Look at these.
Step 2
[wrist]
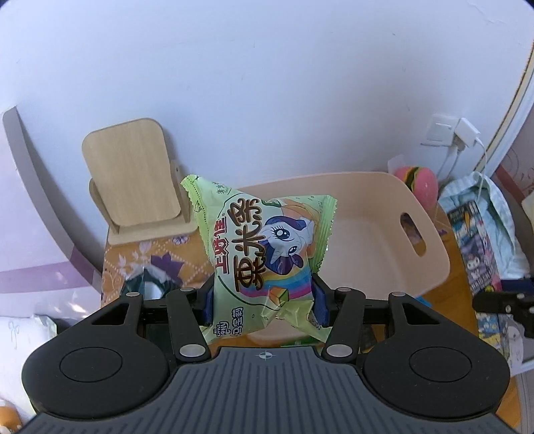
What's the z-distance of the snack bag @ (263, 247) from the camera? Around 11.4 centimetres.
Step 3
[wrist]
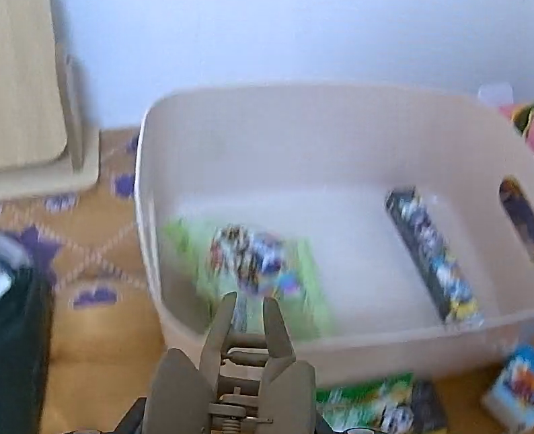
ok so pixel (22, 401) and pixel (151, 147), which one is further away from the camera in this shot I think pixel (151, 147).
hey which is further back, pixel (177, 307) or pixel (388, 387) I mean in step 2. Pixel (177, 307) sits farther back.
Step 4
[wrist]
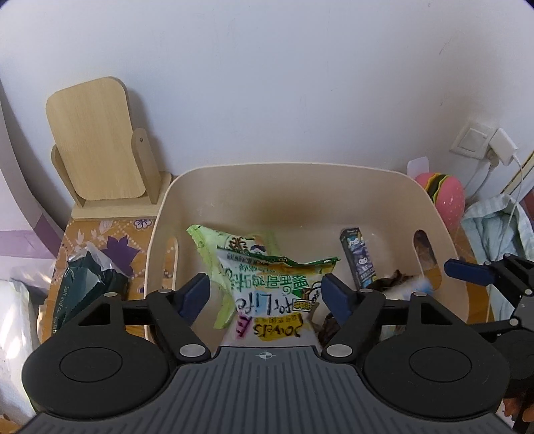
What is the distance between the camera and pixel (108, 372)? Close to 4.4 centimetres.
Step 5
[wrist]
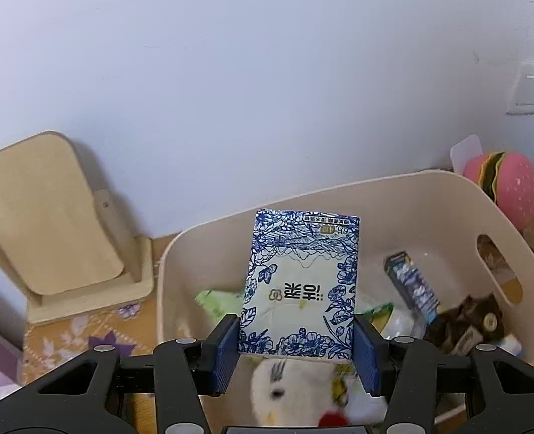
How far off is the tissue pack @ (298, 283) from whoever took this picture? Maybe 13.4 centimetres.
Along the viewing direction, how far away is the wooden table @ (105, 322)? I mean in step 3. About 34.9 centimetres.
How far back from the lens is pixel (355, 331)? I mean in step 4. Roughly 6.9 centimetres from the viewpoint.
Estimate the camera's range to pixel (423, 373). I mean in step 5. 7.7 centimetres or so.
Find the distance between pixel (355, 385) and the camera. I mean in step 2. Close to 4.7 centimetres.
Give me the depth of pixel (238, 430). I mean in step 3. Around 11.3 centimetres.
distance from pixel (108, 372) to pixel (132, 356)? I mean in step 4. Estimated: 0.9 centimetres.
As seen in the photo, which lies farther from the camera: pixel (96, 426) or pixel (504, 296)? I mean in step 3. Pixel (504, 296) is farther.
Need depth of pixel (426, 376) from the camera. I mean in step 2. Estimated at 4.3 centimetres.
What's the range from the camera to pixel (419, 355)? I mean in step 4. Close to 5.1 centimetres.
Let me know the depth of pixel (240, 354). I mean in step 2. About 6.0 centimetres from the camera.
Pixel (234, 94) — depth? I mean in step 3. Approximately 36.0 centimetres.
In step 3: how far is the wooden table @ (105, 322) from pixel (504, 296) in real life About 32.0 centimetres.
